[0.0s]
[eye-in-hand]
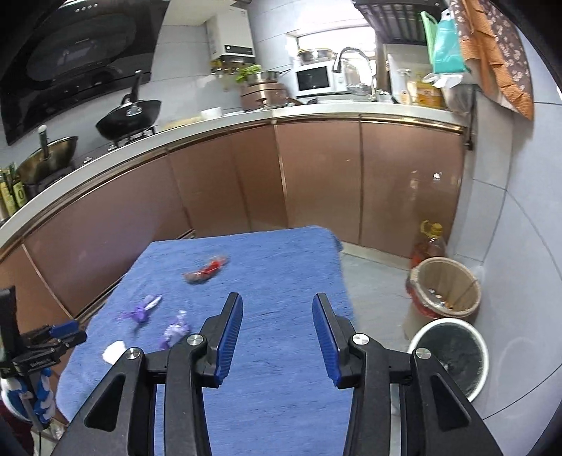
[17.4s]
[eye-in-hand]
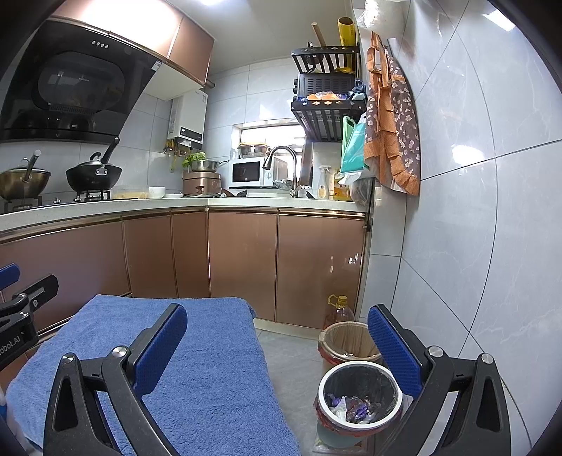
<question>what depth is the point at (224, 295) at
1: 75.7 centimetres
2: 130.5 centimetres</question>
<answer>2: 130.5 centimetres</answer>
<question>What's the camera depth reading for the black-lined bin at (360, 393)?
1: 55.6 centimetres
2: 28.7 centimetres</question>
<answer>1: 55.6 centimetres</answer>
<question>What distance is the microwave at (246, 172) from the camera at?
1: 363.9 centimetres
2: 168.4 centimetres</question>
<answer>2: 168.4 centimetres</answer>
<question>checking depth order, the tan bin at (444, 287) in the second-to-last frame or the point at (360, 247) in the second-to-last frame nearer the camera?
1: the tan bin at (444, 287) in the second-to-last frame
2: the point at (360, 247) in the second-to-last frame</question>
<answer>1: the tan bin at (444, 287) in the second-to-last frame</answer>
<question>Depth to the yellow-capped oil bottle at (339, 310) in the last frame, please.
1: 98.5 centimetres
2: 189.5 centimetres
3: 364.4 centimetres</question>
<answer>1: 98.5 centimetres</answer>
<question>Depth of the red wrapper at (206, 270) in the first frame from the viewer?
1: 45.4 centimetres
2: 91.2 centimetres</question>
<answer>1: 45.4 centimetres</answer>
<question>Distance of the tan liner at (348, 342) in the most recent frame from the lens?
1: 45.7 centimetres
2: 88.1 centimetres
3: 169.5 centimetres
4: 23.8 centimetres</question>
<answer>2: 88.1 centimetres</answer>
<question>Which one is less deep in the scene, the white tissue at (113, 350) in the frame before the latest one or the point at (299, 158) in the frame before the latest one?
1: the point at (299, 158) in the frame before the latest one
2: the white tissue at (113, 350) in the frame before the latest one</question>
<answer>2: the white tissue at (113, 350) in the frame before the latest one</answer>
